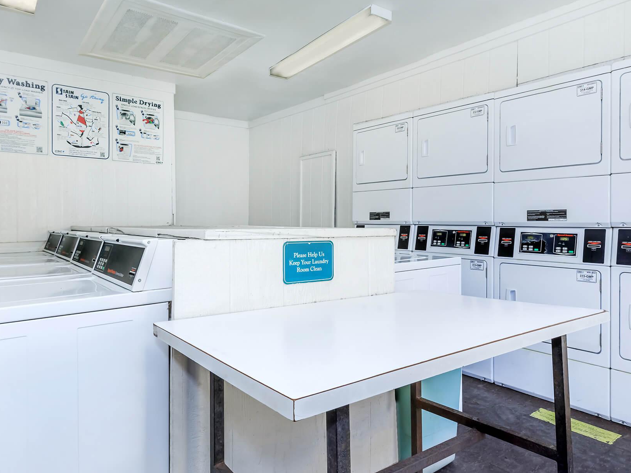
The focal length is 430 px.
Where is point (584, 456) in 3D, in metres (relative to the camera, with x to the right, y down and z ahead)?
(1.36, 1.11, 2.14)

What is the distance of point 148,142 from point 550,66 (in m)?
3.72

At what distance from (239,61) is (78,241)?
7.61 ft

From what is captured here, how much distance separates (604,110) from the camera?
96.1 inches

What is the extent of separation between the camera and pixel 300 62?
365 centimetres

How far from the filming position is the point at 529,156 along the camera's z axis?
281 cm

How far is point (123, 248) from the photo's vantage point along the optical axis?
1.61 meters

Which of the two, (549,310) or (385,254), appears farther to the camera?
(385,254)

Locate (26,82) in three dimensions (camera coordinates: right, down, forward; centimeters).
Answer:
(-255, -137, 383)

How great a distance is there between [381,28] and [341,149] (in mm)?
1706

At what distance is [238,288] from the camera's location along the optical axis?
1399 mm

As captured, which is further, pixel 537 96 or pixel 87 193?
pixel 87 193

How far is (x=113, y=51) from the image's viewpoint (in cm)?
315

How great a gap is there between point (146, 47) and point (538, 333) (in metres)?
3.14

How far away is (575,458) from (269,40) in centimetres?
347

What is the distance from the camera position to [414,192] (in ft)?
11.6

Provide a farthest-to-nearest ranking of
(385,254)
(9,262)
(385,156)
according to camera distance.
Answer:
(385,156) > (9,262) > (385,254)

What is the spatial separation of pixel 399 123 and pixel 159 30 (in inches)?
77.7

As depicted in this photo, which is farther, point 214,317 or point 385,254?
point 385,254

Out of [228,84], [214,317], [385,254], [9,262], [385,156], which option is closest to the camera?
[214,317]

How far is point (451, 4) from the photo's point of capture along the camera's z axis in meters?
2.88

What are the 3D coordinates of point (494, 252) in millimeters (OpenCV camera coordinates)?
(1288, 110, 3020)

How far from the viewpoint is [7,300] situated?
1.25m
